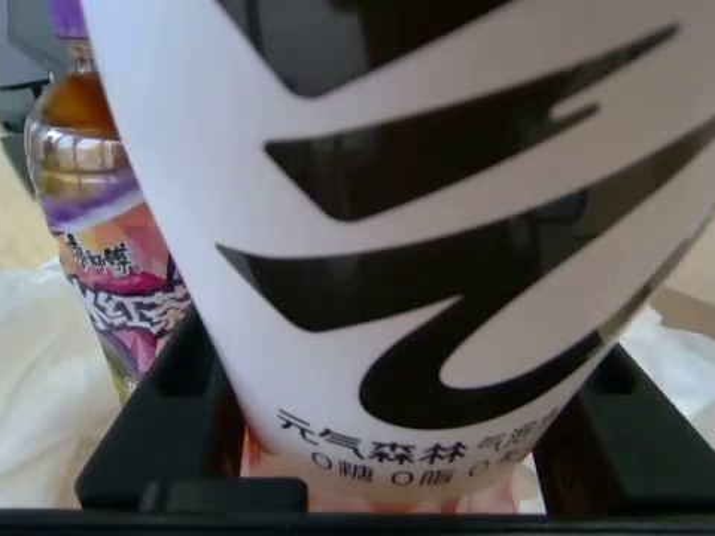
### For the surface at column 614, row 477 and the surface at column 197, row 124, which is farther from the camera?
the surface at column 614, row 477

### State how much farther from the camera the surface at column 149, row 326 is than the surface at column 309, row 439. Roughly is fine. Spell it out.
ninety-one millimetres

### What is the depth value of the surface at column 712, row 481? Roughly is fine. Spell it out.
sixty-eight millimetres

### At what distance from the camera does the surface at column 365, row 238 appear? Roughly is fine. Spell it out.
forty-seven millimetres

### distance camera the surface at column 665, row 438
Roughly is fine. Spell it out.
seventy-four millimetres

